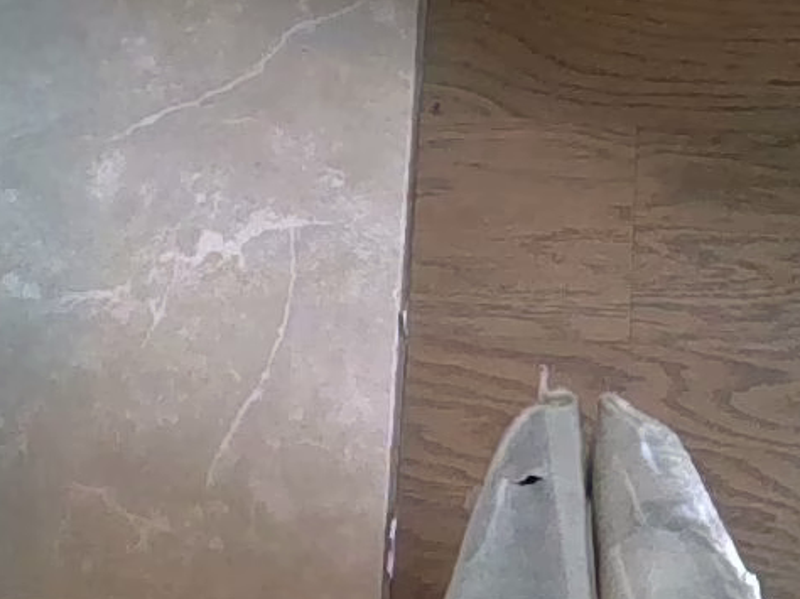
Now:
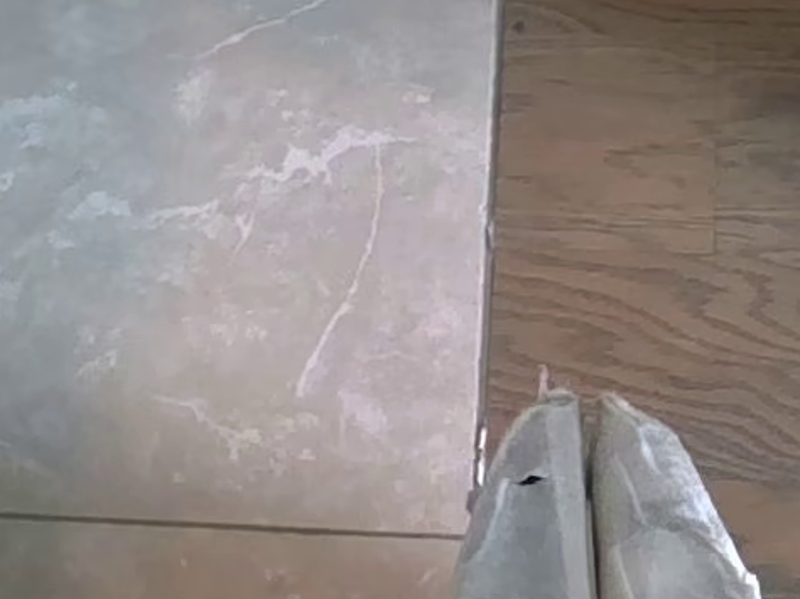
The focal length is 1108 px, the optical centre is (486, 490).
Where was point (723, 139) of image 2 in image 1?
[641, 224]
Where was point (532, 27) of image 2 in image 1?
[449, 110]
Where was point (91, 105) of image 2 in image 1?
[5, 186]
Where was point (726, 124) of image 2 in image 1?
[644, 209]
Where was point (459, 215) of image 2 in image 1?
[374, 300]
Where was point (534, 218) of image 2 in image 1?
[449, 304]
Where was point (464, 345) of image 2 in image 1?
[377, 432]
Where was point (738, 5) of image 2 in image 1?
[658, 89]
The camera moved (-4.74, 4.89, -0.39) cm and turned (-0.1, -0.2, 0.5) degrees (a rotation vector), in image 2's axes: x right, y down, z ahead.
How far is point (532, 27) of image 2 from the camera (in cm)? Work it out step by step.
Same point in image 1: (449, 110)
Lens distortion: small
Without the rotation = (449, 110) rotated by (0.1, 0.2, -0.5) degrees = (450, 108)
Shift in x = 450 - 532 = -82 px
Pixels from centre = 450 - 486 = -36 px
Depth = (focal length * move right - pixels from centre * move ahead) / shift = (1108 * (-4.74) - (-36) * (-0.39)) / (-82) = (-5251.92 - 14.04) / (-82) = -5265.96 / (-82) = 64.2 cm
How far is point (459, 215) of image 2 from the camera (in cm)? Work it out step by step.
Same point in image 1: (374, 300)
Lens distortion: small
Without the rotation = (374, 300) rotated by (0.1, 0.2, -0.5) degrees = (376, 299)
Shift in y = 299 - 215 = 84 px
Pixels from centre = 299 - 490 = -191 px
Depth = (focal length * move down - pixels from centre * move ahead) / shift = (1108 * 4.89 - (-191) * (-0.39)) / 84 = (5418.12 - 74.49) / 84 = 5343.63 / 84 = 63.6 cm
